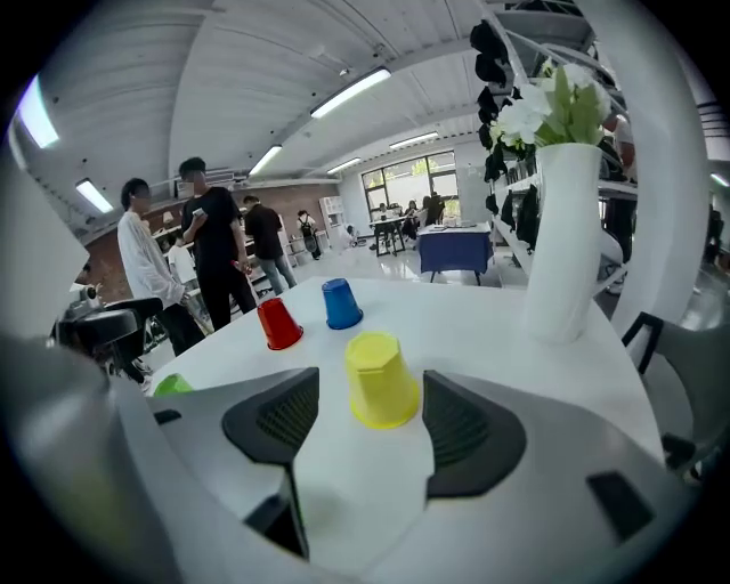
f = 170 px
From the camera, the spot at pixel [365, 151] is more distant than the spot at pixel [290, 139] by 1.587 metres.
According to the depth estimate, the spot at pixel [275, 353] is 0.268 metres from the camera.
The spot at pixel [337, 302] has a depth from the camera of 0.291 metres.
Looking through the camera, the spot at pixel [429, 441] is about 0.117 metres away.
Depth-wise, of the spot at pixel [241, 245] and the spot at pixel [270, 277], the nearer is the spot at pixel [241, 245].
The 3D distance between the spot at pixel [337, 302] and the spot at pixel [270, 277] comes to 2.324 metres.
